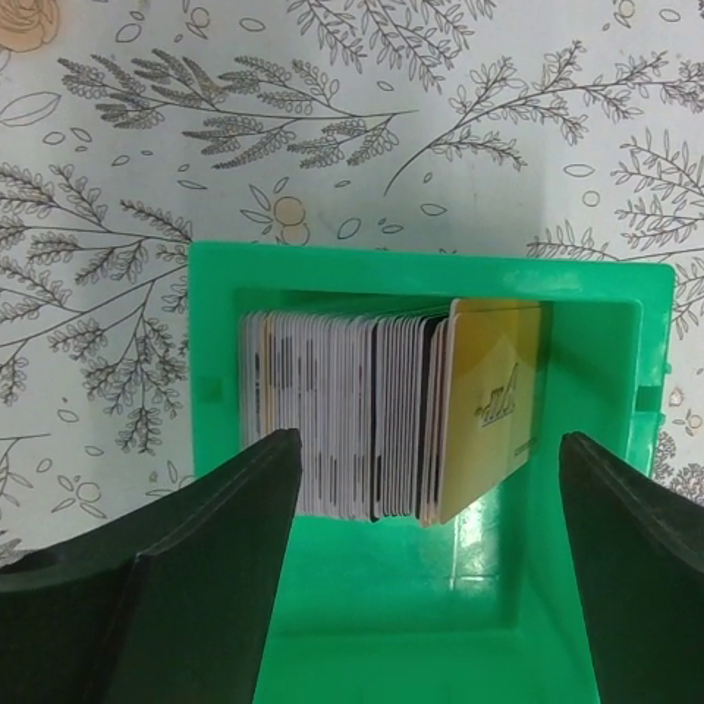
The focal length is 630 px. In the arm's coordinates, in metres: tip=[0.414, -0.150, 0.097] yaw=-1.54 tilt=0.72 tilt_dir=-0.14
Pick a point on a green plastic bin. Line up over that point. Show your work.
Green plastic bin: at (426, 615)
Going straight down, the gripper lands at: (425, 426)
Gap right in the picture ≈ 0.012 m
Gap up in the picture ≈ -0.102 m
Picture right, in the arm's axes = (cos(yaw), sin(yaw)) = (cos(-1.54), sin(-1.54)) = (0.031, -1.000)
Picture up, in the arm's axes = (-sin(yaw), cos(yaw)) = (1.000, 0.031)
Move = gap right × picture right + gap up × picture up = 0.012 × (0.031, -1.000) + (-0.102) × (1.000, 0.031) = (-0.102, -0.015) m
New position = tip + move = (0.414, -0.150) + (-0.102, -0.015) = (0.312, -0.165) m
Length of the move = √((-0.102)² + (-0.015)²) = 0.103 m
Already lined up (within 0.02 m)? 0.103 ≥ 0.02, so no
